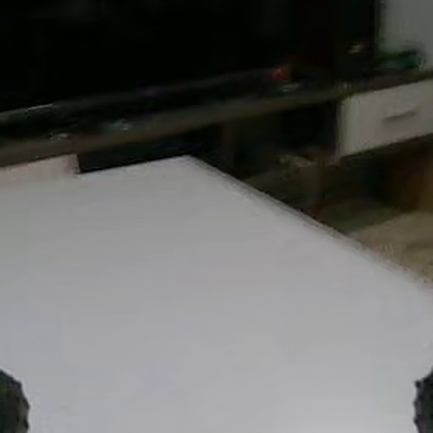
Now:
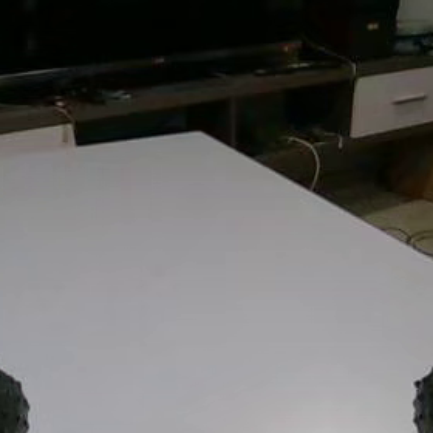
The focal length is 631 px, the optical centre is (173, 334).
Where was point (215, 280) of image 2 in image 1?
[203, 293]
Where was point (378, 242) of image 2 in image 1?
[350, 252]
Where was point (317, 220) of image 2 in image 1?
[297, 235]
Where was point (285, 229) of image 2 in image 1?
[267, 245]
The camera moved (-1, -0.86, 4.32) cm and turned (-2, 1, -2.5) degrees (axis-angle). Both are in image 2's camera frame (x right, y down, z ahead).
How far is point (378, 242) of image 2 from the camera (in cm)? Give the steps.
Same point in image 1: (350, 252)
Lens distortion: small
With the camera's turn undone = (350, 252) rotated by (2, -1, 2.5) degrees = (343, 238)
Parallax in x = 343 - 378 = -35 px
Pixels from centre = 343 - 173 = 170 px
Depth = (focal length * move right - pixels from centre * move ahead) / parallax = (631 * (-1) - 170 * 4.32) / (-35) = (-631 - 734.4) / (-35) = -1365.4 / (-35) = 39.0 cm
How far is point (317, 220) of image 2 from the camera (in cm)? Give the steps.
Same point in image 1: (297, 235)
Lens distortion: small
With the camera's turn undone = (297, 235) rotated by (2, -1, 2.5) degrees = (291, 218)
Parallax in x = 291 - 317 = -26 px
Pixels from centre = 291 - 173 = 118 px
Depth = (focal length * move right - pixels from centre * move ahead) / parallax = (631 * (-1) - 118 * 4.32) / (-26) = (-631 - 509.76) / (-26) = -1140.76 / (-26) = 43.9 cm
